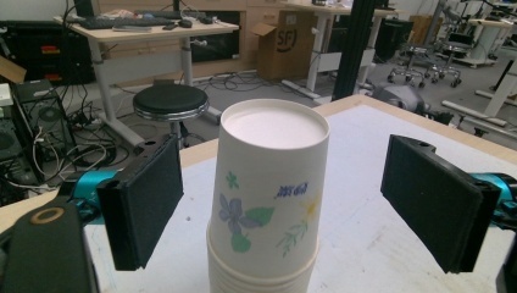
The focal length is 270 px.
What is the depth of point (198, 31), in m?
1.38
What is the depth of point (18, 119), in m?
1.16
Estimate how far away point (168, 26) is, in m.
1.35
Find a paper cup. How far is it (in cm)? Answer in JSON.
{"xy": [273, 133], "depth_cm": 12.4}
